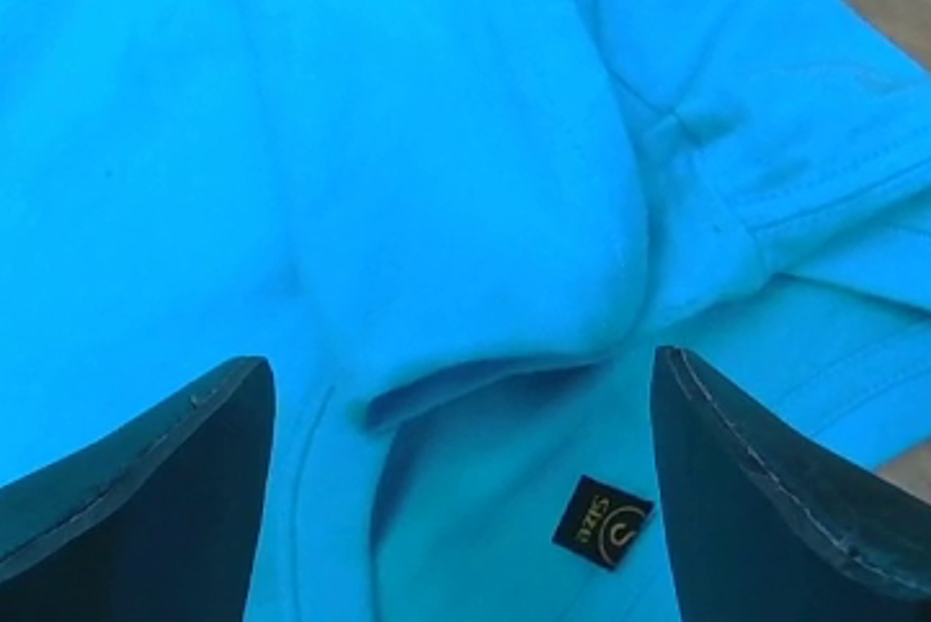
**The cloth near <161, 6> is the target. Which way does the small dark label have to move in the image to reach it, right or left?**
Left

**In the image, going from the small dark label to the cloth near <161, 6>, is the direction up or down?**
Up

